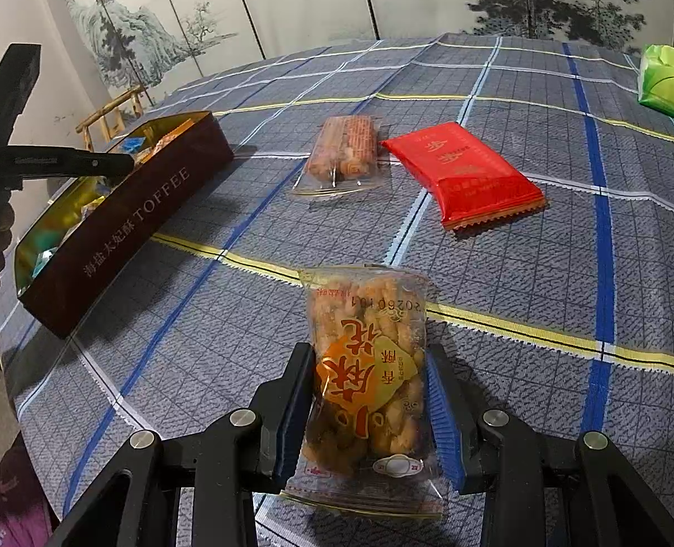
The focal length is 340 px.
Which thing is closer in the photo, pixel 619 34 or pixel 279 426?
pixel 279 426

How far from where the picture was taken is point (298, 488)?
99mm

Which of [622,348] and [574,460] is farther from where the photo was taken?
[622,348]

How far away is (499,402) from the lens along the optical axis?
10.8cm

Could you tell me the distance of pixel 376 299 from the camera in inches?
4.74

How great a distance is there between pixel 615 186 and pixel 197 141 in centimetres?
31.6

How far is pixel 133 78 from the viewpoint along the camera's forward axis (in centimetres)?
156.2

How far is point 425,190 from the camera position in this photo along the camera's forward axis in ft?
0.637

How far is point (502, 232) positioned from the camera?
157 mm

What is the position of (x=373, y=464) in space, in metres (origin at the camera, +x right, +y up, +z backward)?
(0.010, -0.060, -0.097)

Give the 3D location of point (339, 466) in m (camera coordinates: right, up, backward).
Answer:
(0.000, -0.062, -0.098)

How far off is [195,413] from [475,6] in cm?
109.3

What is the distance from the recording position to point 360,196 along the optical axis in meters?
0.207

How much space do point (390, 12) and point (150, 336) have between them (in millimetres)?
1110

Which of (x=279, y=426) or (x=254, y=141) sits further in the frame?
(x=254, y=141)

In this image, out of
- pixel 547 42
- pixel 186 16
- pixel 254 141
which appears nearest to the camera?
pixel 254 141

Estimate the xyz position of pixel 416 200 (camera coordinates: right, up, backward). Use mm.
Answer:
(45, 42, -191)

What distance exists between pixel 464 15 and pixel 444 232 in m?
0.974

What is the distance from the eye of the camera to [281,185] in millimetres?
238

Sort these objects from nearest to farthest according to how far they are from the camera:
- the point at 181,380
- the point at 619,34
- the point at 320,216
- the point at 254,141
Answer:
1. the point at 181,380
2. the point at 320,216
3. the point at 254,141
4. the point at 619,34

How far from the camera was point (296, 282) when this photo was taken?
0.571 feet

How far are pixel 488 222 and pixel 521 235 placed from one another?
0.019m
